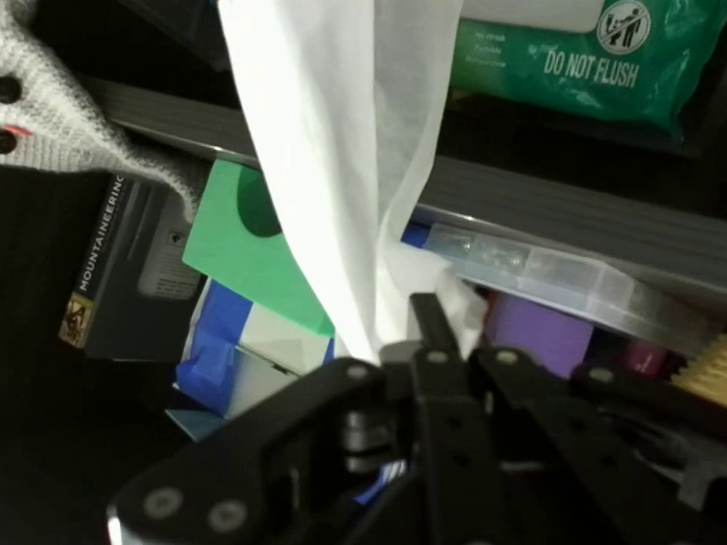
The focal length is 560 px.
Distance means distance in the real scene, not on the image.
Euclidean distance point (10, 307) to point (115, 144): 321 mm
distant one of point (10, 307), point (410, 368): Point (10, 307)
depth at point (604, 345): 386 mm
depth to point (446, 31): 177 mm
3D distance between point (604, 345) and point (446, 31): 278 mm
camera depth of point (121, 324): 598 mm
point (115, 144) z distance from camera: 370 mm
